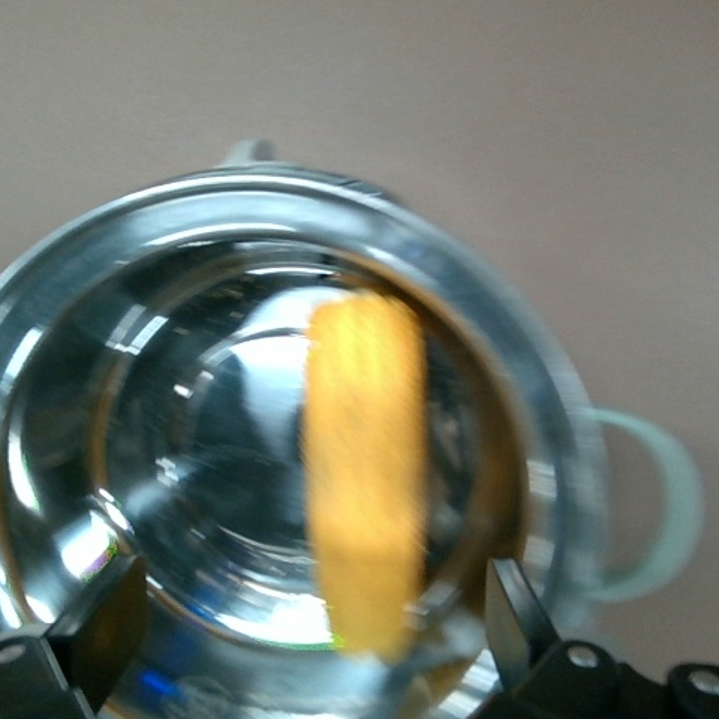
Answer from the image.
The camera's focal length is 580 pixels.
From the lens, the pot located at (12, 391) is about 208 mm away.
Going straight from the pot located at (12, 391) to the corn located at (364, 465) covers 130 mm.
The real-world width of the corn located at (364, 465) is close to 45 mm.
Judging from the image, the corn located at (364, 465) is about 145 mm long.
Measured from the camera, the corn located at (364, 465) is 212 mm away.
